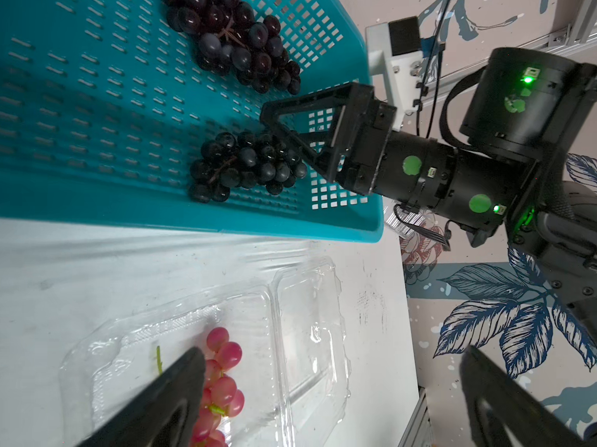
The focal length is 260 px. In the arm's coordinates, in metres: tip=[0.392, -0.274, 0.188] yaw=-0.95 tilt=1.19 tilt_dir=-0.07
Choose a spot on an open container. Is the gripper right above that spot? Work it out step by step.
Open container: pixel (129, 336)
Where the gripper would land: (124, 333)
Error right in the picture ≈ 0.004 m
Error up in the picture ≈ -0.002 m
Picture right, in the arm's axes = (cos(yaw), sin(yaw)) = (cos(-0.95), sin(-0.95)) = (0.582, -0.813)
Picture up, in the arm's axes = (-sin(yaw), cos(yaw)) = (0.813, 0.582)
Move = error right × picture right + error up × picture up = 0.004 × (0.582, -0.813) + (-0.002) × (0.813, 0.582) = (0.001, -0.004) m
Goal = tip + move = (0.392, -0.274) + (0.001, -0.004) = (0.393, -0.278) m
Length of the move = √(0.001² + (-0.004)²) = 0.004 m
Lined up (within 0.02 m)? 0.004 < 0.02, so yes
